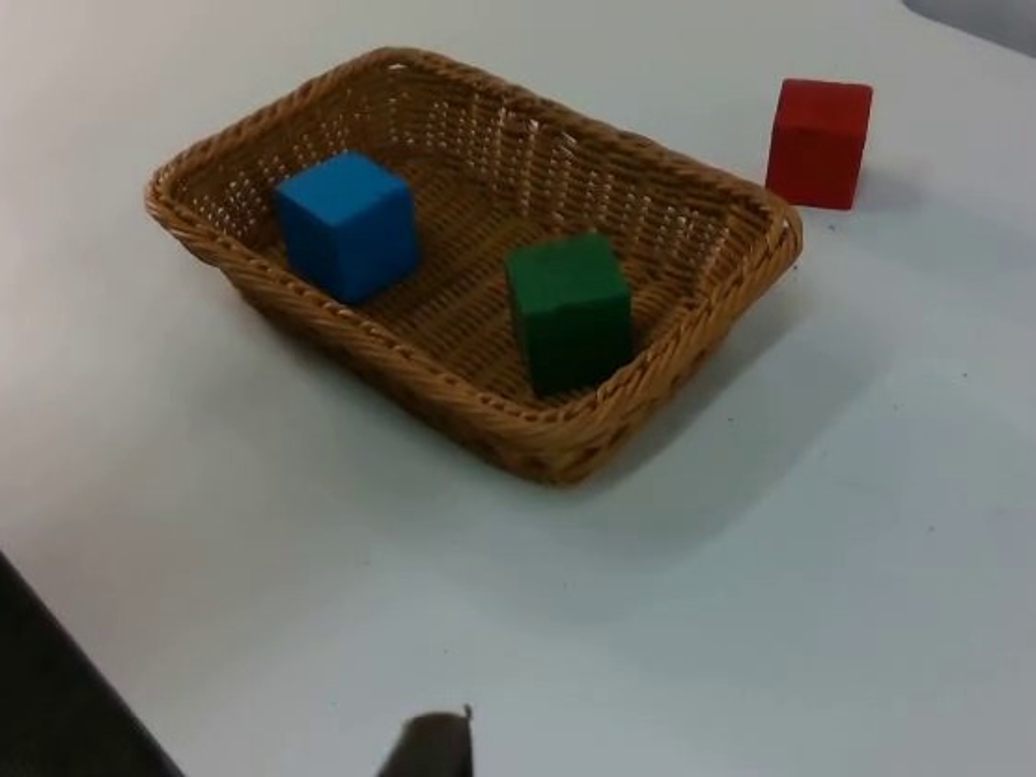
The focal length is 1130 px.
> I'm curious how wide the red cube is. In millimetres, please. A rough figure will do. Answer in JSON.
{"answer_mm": 49}
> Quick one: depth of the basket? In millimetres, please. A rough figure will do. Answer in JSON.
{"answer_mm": 482}
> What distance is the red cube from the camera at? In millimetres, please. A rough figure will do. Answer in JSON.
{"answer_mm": 609}
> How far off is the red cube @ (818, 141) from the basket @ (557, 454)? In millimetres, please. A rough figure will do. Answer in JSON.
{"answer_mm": 256}
